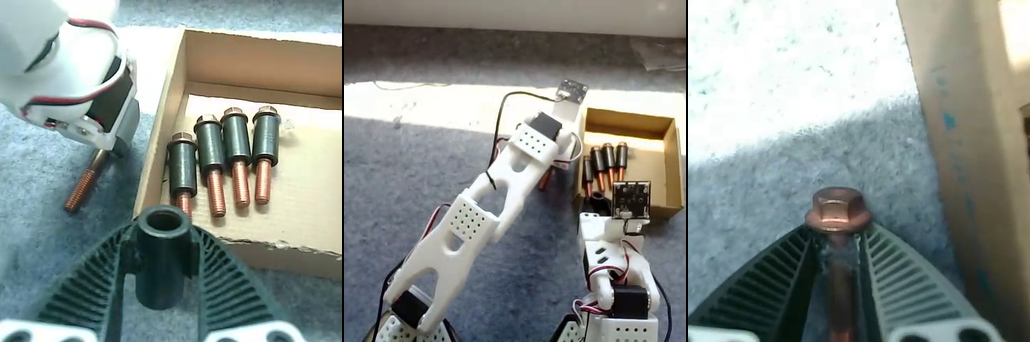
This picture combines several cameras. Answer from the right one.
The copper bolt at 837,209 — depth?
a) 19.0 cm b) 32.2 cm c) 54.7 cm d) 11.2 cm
d
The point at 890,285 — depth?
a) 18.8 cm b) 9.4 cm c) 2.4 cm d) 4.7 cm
b
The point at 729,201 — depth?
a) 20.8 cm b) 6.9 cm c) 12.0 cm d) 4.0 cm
c
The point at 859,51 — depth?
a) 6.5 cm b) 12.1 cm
b
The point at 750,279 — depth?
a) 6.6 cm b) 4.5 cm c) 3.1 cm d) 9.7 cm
d
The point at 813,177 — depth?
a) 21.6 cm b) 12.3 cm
b
